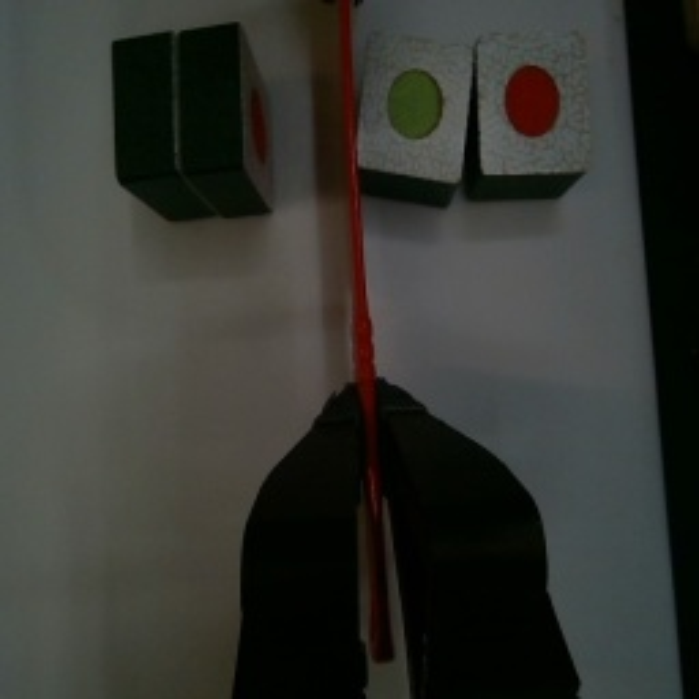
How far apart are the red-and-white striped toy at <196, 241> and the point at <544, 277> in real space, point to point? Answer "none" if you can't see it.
none
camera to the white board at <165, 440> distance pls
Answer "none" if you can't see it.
Around 14.3 centimeters
